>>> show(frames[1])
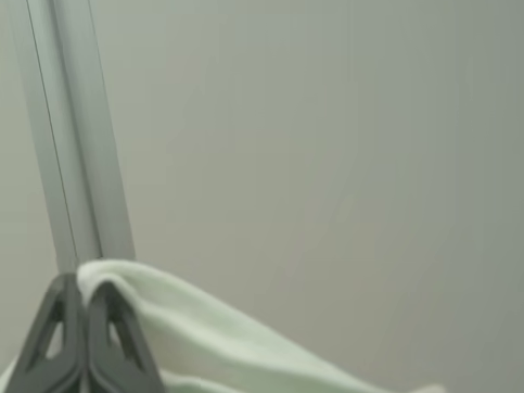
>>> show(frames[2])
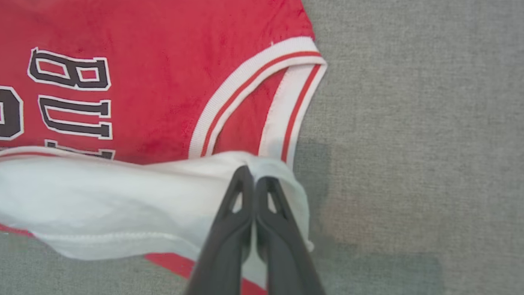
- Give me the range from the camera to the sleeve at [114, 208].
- 10.9 cm
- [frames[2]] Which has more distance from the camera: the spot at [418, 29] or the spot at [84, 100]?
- The spot at [84, 100]
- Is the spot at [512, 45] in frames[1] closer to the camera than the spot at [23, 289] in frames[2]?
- No
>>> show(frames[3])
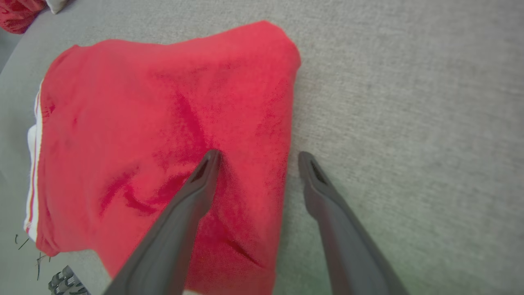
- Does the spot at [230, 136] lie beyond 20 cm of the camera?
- No
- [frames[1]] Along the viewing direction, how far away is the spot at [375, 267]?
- 40.3 cm
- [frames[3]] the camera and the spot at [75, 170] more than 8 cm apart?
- Yes
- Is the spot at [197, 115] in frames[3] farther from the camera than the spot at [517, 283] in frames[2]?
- No
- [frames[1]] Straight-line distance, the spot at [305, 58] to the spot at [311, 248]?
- 13.4 cm
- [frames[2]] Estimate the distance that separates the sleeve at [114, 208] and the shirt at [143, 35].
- 13.9 cm
